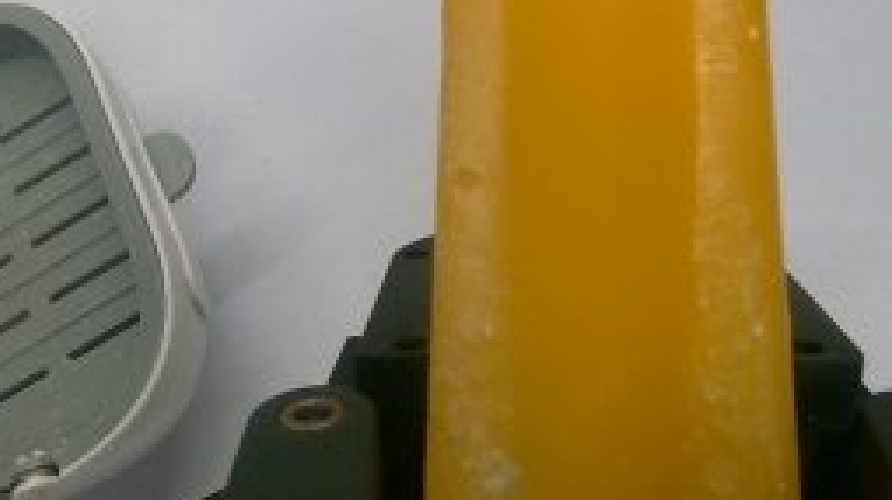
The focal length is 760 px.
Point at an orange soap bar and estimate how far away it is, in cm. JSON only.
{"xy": [610, 316], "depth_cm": 7.2}
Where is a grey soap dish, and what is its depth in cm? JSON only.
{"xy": [1, 256], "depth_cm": 19.0}
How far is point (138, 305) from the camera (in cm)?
18.0
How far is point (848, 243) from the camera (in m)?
0.24
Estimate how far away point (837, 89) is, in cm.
25.7
